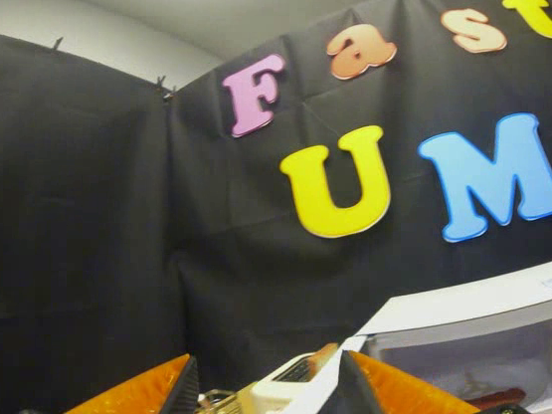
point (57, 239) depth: 78.0 centimeters
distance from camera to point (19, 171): 73.6 centimeters
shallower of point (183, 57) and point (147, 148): Point (147, 148)
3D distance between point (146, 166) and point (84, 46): 122.0 centimeters
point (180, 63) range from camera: 208.0 centimeters
